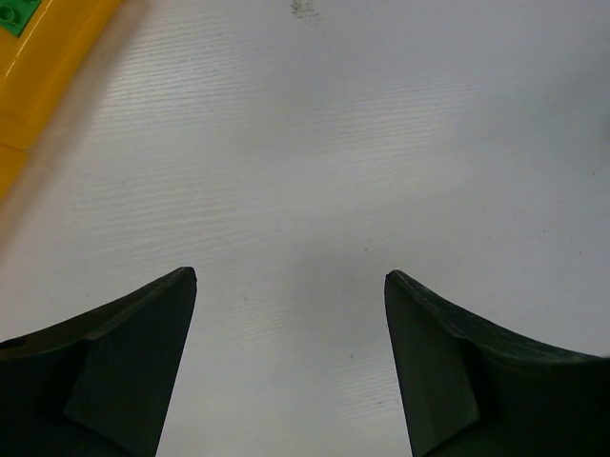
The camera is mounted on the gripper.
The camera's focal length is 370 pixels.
1. From the fingertips, how far forward (along the gripper axis) is the green lego at (22, 14) (centimetres)?
14.7
2. The gripper needs to line up with the green lego at (22, 14); what side-to-side move does that take (centimetres)?
left by 15.4
